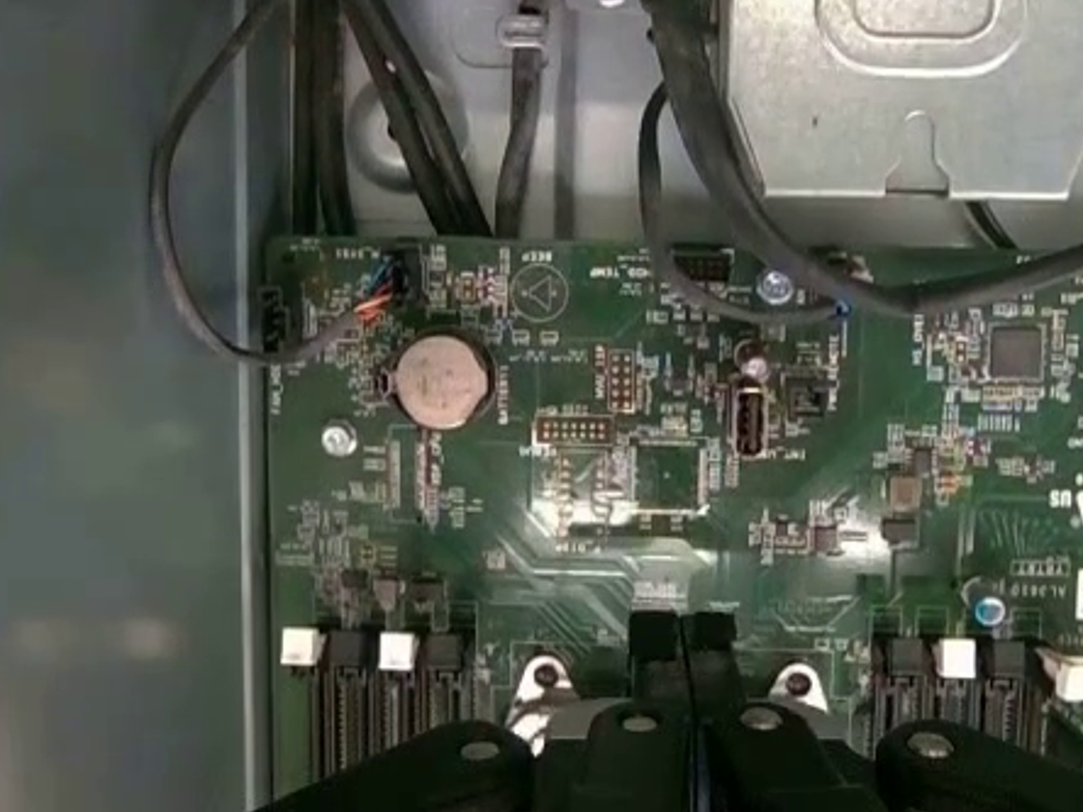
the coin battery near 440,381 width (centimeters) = 2
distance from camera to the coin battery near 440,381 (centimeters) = 20
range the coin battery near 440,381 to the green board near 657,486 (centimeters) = 5
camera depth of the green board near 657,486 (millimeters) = 211
